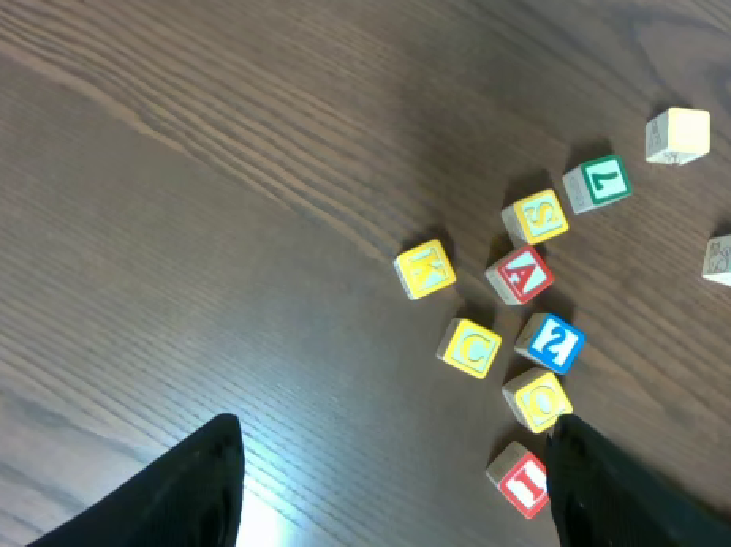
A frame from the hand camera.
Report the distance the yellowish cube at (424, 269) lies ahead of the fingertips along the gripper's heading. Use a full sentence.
Ignoring sideways offset, the yellowish cube at (424, 269) is ahead of the fingertips along the approach axis by 22.3 cm.
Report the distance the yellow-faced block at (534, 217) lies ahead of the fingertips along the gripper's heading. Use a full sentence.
Ignoring sideways offset, the yellow-faced block at (534, 217) is ahead of the fingertips along the approach axis by 24.6 cm.
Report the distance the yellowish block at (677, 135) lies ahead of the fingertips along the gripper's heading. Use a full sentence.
Ignoring sideways offset, the yellowish block at (677, 135) is ahead of the fingertips along the approach axis by 28.4 cm.
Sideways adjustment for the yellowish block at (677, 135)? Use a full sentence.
To be in line with the yellowish block at (677, 135), the fingertips should slide 19.7 cm to the right.
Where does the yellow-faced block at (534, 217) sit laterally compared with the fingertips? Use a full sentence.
The lateral move that lines the hand up with the yellow-faced block at (534, 217) is 9.4 cm to the right.
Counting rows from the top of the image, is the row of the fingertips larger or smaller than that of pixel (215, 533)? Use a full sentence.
The row number is smaller for the fingertips.
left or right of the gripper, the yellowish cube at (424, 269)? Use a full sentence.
With the gripper as reference, the yellowish cube at (424, 269) sits to the right.
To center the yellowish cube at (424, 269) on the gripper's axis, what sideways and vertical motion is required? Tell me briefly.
Move 2.2 cm to the right and 7.6 cm down.
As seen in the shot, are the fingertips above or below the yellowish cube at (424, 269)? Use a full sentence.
In the shot, the fingertips are below the yellowish cube at (424, 269).
